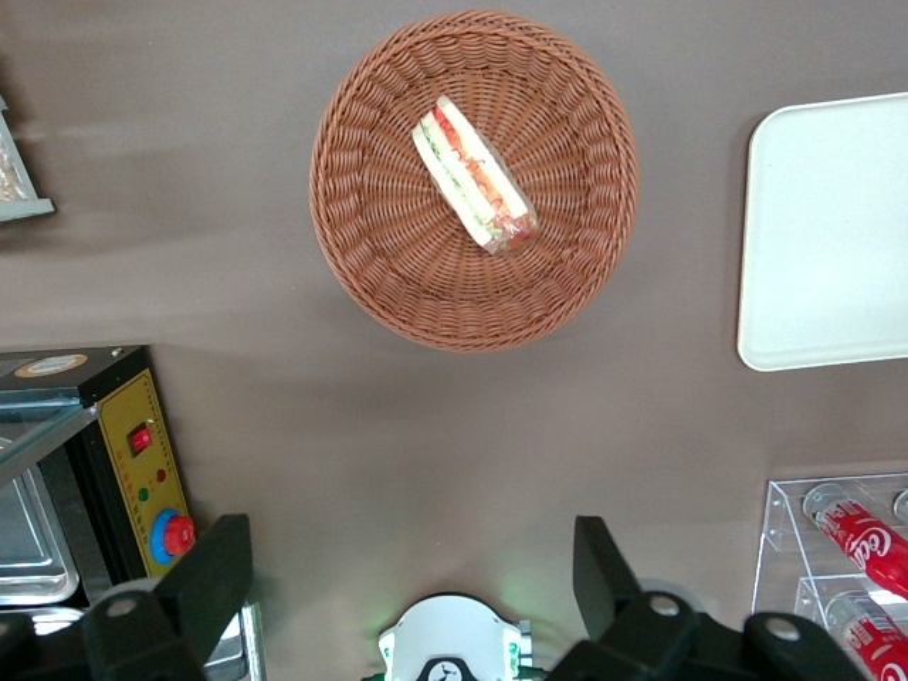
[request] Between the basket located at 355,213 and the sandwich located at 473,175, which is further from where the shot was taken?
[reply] The basket
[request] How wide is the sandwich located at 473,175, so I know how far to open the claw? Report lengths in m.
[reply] 0.054 m
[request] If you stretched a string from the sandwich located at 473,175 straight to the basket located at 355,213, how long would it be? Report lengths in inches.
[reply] 5.6 in
